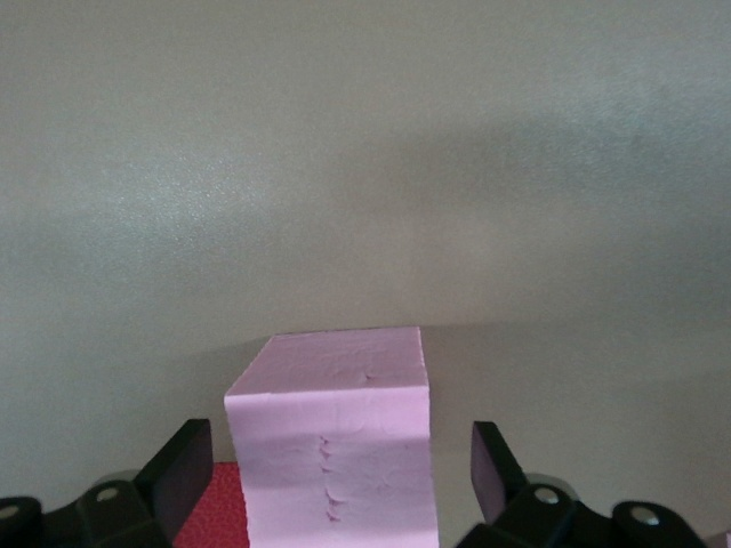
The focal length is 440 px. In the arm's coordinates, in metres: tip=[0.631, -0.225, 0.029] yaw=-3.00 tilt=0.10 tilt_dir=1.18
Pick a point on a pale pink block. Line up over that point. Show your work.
Pale pink block: pixel (328, 408)
Going straight down, the gripper lands at: (341, 446)
Error right in the image ≈ 0.000 m
Error up in the image ≈ 0.028 m
Image right, in the arm's axes = (cos(yaw), sin(yaw)) = (cos(-3.00), sin(-3.00)) = (-0.990, -0.141)
Image up, in the arm's axes = (-sin(yaw), cos(yaw)) = (0.141, -0.990)
Move = error right × image right + error up × image up = 0.000 × (-0.990, -0.141) + 0.028 × (0.141, -0.990) = (0.004, -0.028) m
Target = tip + move = (0.631, -0.225) + (0.004, -0.028) = (0.635, -0.253) m
Distance to move = √(0.004² + (-0.028)²) = 0.028 m
Already lined up (within 0.02 m)? 0.028 ≥ 0.02, so no
